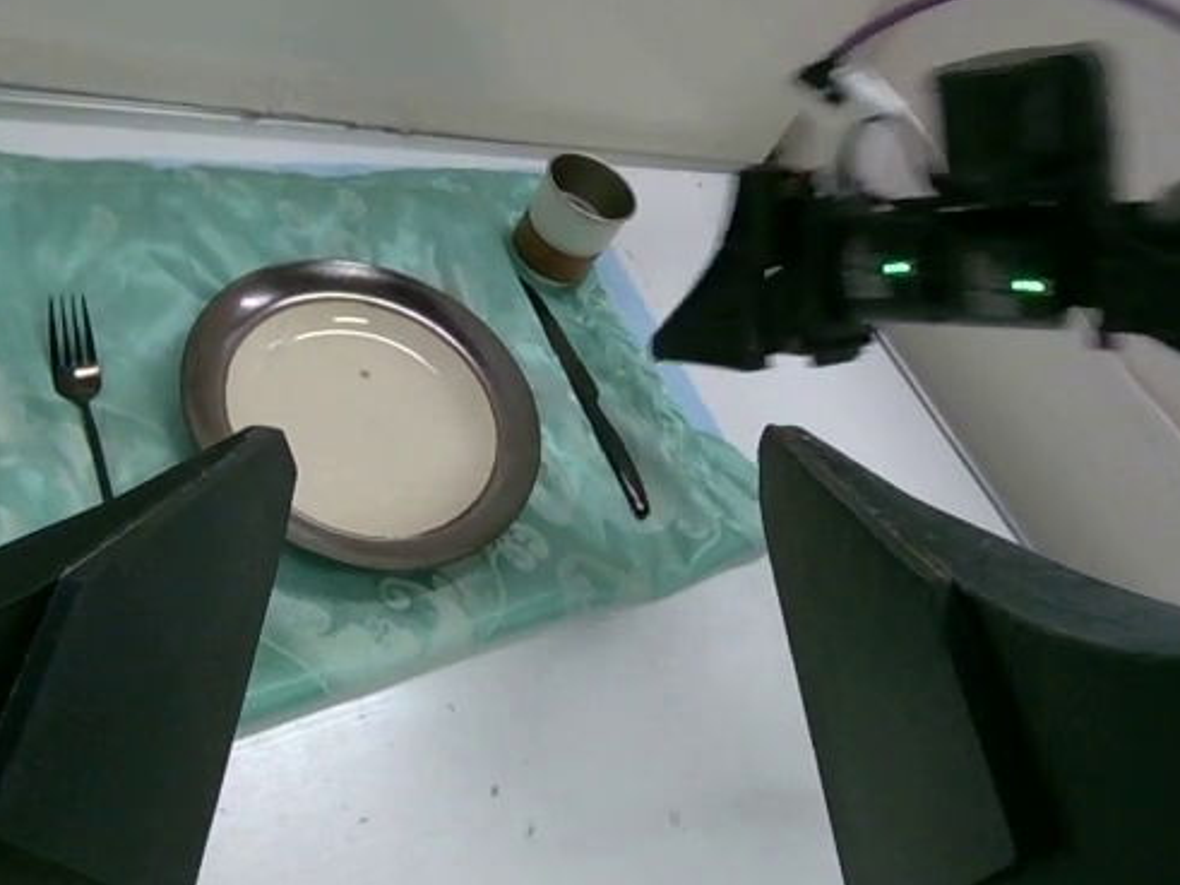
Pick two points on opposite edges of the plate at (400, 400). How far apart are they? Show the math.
Actual size ≈ 21.8 cm
Edges: (244, 278), (489, 542)
Size in the image = √((489 − 244)² + (542 − 278)²) = 360 px
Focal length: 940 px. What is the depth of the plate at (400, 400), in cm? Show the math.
Distance = focal length × actual size ÷ size in the image = 940 × 21.8 ÷ 360 = 56.9 cm
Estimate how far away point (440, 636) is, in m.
0.507
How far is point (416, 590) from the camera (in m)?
0.518
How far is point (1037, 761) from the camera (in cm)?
6.5
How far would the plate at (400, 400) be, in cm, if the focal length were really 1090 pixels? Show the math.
Distance = focal length × actual size ÷ size in the image = 1090 × 21.8 ÷ 360 = 66.0 cm
